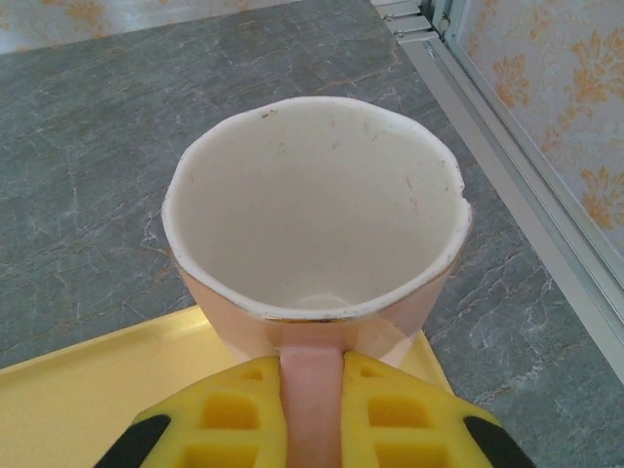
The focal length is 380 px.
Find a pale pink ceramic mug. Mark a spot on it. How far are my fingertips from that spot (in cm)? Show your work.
Where the fingertips would meet: at (317, 374), depth ≈ 9.3 cm
Pale pink ceramic mug: at (312, 224), depth ≈ 14.8 cm
Ahead = object depth − fingertip depth = 14.8 − 9.3 = 5.5 cm
Right of the fingertips ≈ -0.2 cm
Down from the fingertips ≈ -3.8 cm
Distance = √(ahead² + right² + down²) = √(5.5² + (-0.2)² + (-3.8)²) = 6.7 cm
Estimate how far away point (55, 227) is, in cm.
24.5
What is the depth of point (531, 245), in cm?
22.5
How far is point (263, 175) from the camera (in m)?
0.133
